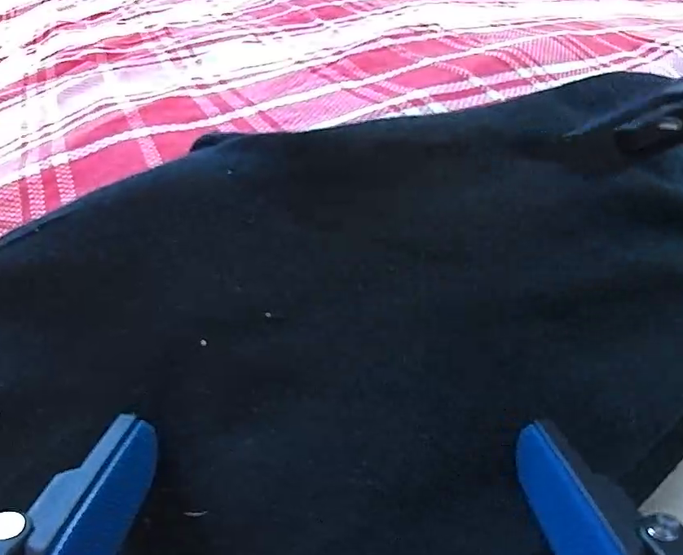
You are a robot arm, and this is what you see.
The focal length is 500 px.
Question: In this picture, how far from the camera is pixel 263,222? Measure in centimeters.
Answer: Pixel 263,222 sits about 14.2 cm away.

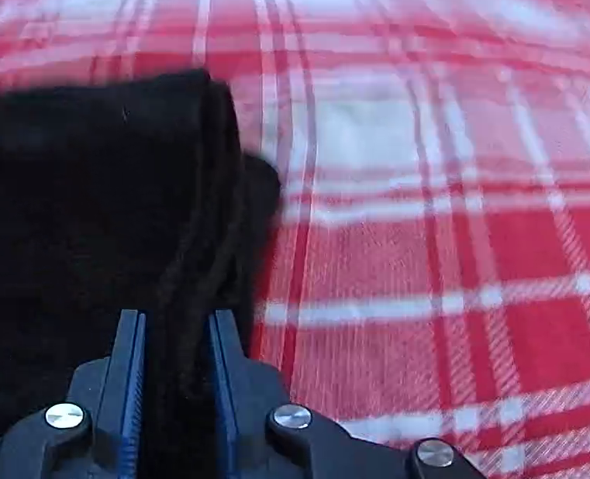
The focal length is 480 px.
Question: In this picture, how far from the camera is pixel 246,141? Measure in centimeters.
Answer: Pixel 246,141 sits about 19.2 cm away.

